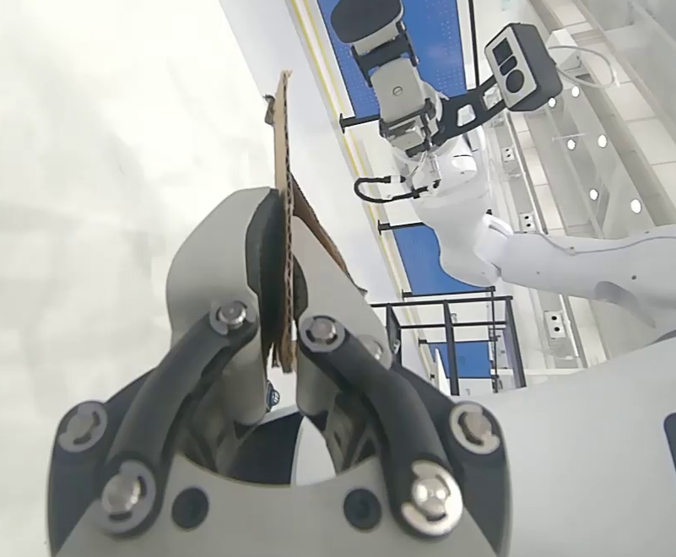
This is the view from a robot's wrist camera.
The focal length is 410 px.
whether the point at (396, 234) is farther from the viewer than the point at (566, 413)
Yes
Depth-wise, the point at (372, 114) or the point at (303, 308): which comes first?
point at (303, 308)
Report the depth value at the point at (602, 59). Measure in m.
5.02
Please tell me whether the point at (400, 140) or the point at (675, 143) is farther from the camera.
point at (675, 143)
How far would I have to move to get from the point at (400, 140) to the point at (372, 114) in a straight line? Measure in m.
3.44
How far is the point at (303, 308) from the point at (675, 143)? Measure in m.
6.10
